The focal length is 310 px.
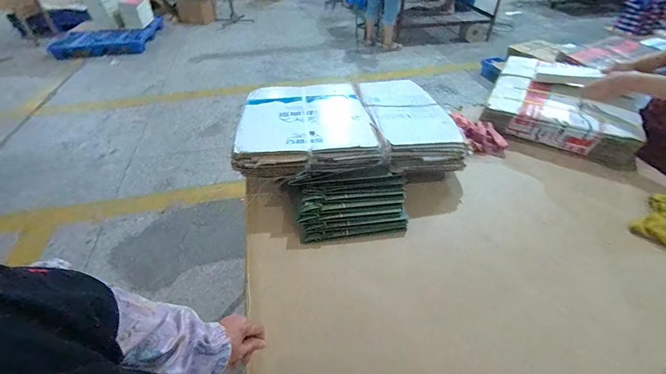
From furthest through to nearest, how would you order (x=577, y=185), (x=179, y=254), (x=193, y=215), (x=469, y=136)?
1. (x=193, y=215)
2. (x=179, y=254)
3. (x=469, y=136)
4. (x=577, y=185)

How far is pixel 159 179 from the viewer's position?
2.26 meters

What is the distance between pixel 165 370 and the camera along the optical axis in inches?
15.13

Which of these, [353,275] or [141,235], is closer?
[353,275]

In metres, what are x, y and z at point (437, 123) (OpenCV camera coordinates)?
(0.313, -0.189, 0.928)

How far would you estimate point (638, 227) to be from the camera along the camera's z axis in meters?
0.80

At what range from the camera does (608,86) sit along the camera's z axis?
3.405 feet

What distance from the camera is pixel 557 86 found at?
116.0cm

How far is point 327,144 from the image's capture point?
827 millimetres

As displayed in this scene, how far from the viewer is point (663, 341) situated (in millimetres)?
605

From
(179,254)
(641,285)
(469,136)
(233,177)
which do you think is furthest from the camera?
(233,177)

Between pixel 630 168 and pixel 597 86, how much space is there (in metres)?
0.30

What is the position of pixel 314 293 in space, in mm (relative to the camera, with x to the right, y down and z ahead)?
(-41, 235, 684)

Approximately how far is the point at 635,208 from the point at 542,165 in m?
0.24

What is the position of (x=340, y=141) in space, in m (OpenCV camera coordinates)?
(0.021, -0.122, 0.833)

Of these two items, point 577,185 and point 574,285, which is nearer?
point 574,285

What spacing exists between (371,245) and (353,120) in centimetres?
38.2

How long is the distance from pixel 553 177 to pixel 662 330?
43.6 cm

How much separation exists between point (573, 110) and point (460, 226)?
677mm

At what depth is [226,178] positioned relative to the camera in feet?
7.19

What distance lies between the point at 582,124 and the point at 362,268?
869mm

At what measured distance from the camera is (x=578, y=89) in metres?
1.12

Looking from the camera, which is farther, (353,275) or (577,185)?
(577,185)
